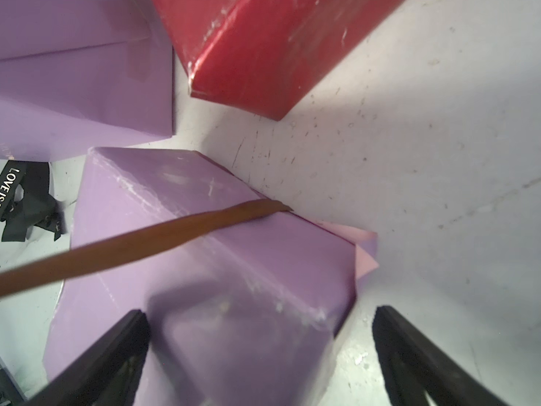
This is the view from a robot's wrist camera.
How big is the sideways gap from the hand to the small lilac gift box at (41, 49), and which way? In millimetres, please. Approximately 119 millimetres left.
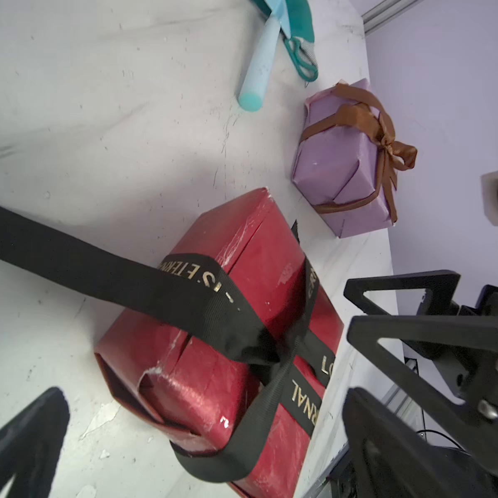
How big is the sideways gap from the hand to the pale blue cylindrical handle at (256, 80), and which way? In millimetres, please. Approximately 47 millimetres right.
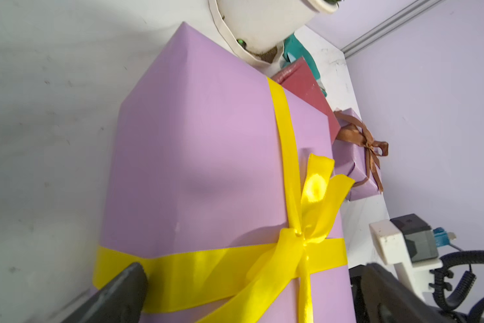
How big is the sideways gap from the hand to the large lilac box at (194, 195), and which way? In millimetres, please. Approximately 30 millimetres left.
